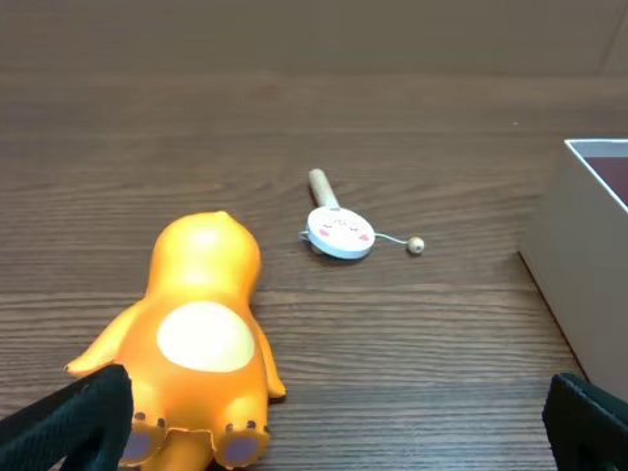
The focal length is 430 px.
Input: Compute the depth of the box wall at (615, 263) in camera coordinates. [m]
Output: 0.198 metres.
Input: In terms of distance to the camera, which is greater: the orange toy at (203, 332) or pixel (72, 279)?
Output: Pixel (72, 279).
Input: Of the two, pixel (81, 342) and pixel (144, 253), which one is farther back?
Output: Pixel (144, 253).
